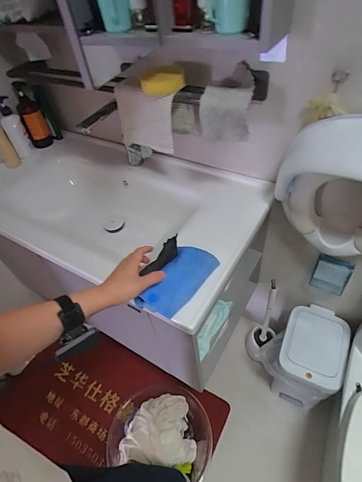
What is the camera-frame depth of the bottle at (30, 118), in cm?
101.0
